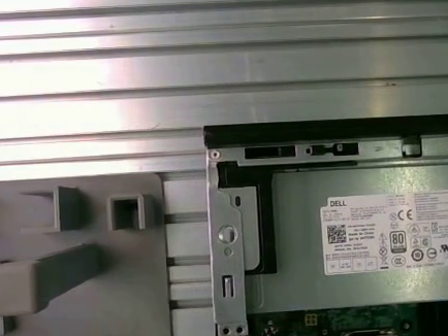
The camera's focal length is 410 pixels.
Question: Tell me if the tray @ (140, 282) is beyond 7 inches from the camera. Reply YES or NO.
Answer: YES

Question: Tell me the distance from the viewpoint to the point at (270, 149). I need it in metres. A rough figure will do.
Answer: 0.22 metres

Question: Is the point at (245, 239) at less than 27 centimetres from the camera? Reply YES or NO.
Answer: YES

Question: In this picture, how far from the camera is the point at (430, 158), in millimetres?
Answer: 219 millimetres

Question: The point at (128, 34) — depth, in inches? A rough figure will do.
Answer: 16 inches

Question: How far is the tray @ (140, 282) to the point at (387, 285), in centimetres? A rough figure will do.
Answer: 23 centimetres

